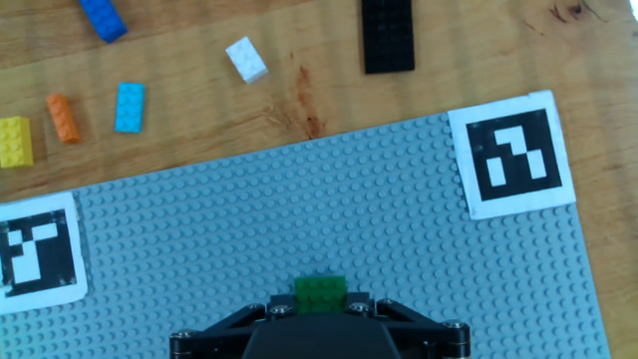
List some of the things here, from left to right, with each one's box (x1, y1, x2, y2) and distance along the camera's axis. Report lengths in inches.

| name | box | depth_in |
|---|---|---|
| gray studded baseplate | [0, 115, 610, 359] | 11.0 |
| yellow toy brick | [0, 117, 33, 169] | 11.4 |
| black and white marker | [0, 192, 88, 314] | 11.4 |
| orange toy brick | [46, 94, 80, 144] | 11.4 |
| light blue toy brick | [115, 83, 145, 134] | 11.5 |
| white toy brick | [226, 37, 268, 84] | 11.2 |
| black toy brick | [362, 0, 415, 74] | 11.2 |
| black and white marker | [449, 91, 576, 219] | 10.9 |

